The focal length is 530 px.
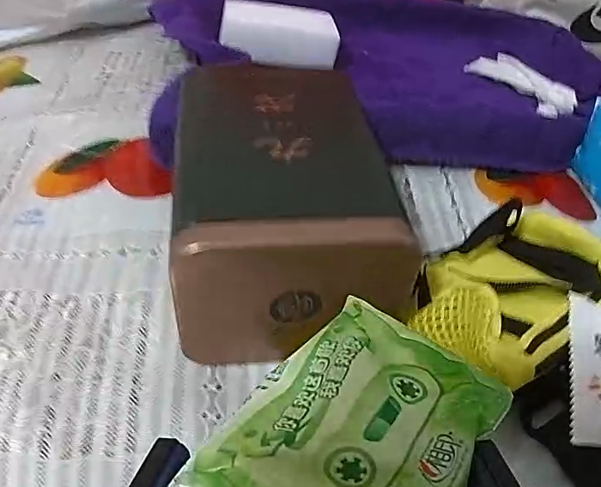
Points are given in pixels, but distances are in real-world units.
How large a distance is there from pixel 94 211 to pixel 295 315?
130 millimetres

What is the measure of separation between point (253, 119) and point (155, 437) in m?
0.12

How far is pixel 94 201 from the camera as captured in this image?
0.25m

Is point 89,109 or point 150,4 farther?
point 150,4

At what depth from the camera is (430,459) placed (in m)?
0.10

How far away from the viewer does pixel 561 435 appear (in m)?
0.17

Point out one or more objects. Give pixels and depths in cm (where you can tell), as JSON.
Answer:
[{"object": "yellow mesh pouch", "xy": [506, 285]}, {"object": "white sponge block", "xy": [278, 33], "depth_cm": 34.2}, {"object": "dark tin box", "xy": [282, 200], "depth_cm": 16.9}, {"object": "pale green tissue pack", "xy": [342, 465], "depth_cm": 9.4}, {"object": "purple towel", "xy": [420, 88], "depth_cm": 36.2}]

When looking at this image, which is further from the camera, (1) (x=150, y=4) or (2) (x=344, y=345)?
(1) (x=150, y=4)

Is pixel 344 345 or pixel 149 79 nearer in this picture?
pixel 344 345

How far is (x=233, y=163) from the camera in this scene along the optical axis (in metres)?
0.18

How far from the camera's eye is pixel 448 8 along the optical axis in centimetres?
43.8

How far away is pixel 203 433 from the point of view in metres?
0.17

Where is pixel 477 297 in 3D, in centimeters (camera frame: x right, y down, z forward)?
(6.7, 2.0, 19.0)

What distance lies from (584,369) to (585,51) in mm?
357

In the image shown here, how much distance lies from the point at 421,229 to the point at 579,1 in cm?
37.2

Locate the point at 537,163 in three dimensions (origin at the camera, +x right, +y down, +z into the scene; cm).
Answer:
(14.5, -5.3, 30.1)

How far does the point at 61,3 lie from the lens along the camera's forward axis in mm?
362

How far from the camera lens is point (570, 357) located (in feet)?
0.55
